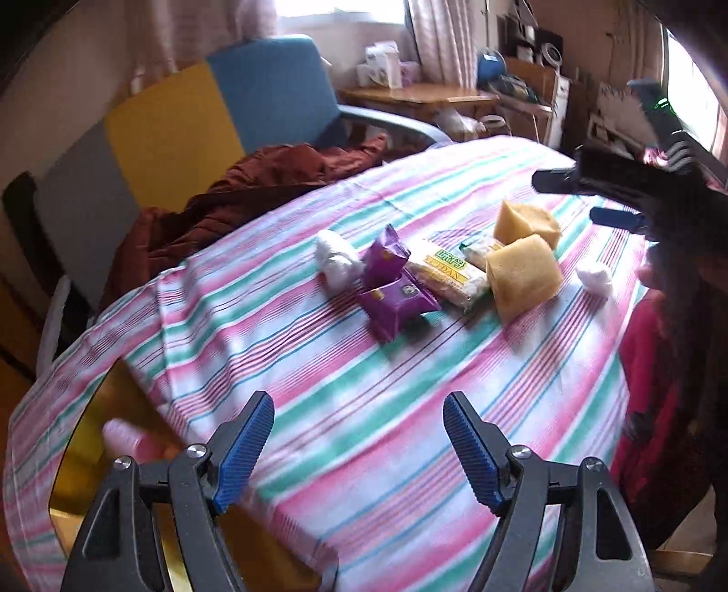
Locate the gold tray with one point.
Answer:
[91,433]

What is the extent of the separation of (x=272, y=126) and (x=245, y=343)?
0.81m

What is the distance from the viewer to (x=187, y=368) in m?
0.27

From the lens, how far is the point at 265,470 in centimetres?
19.1

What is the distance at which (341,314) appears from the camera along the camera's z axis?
277 mm

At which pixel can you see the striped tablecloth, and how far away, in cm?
(255, 314), 28.8 cm

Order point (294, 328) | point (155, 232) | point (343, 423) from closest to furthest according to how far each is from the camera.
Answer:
point (343, 423) < point (294, 328) < point (155, 232)

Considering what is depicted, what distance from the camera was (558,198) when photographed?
1.211ft

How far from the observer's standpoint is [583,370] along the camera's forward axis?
201mm

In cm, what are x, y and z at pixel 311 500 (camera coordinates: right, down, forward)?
(-3.4, 13.7, 17.5)

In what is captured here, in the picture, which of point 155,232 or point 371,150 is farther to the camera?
point 371,150

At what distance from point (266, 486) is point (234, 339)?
0.492ft

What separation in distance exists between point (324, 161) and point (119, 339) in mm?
521

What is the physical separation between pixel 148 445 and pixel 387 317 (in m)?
0.26

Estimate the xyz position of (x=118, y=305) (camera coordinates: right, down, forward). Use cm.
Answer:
(-40.6, -2.0, 34.7)

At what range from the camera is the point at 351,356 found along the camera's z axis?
0.25 metres

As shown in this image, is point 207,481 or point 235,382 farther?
point 235,382

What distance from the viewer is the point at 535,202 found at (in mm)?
364

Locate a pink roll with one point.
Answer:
(125, 440)

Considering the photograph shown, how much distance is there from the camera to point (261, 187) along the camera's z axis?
45.3cm
